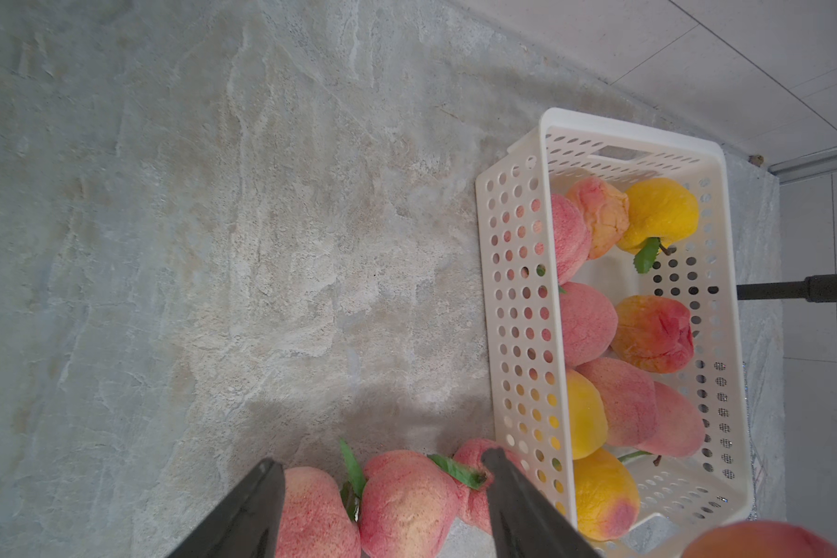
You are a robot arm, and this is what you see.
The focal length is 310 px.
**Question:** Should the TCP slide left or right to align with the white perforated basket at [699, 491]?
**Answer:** right

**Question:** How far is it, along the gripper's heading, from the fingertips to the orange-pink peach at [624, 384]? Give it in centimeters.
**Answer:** 14.4 cm

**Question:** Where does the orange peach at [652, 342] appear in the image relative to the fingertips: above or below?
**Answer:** above

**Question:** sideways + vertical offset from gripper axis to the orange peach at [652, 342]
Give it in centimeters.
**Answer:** 25.3 cm right / 8.9 cm down

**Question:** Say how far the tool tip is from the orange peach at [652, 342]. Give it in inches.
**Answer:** 12.8 in

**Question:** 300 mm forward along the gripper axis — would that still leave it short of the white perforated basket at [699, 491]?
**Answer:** no

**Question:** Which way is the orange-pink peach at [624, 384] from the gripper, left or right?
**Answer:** right

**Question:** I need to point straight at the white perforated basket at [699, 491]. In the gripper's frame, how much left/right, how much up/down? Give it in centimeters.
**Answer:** 31.8 cm right / 22.8 cm down

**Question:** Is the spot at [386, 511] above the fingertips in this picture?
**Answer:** no

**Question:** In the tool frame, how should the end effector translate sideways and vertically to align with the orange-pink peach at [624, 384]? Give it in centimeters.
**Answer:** 20.4 cm right / 10.3 cm down

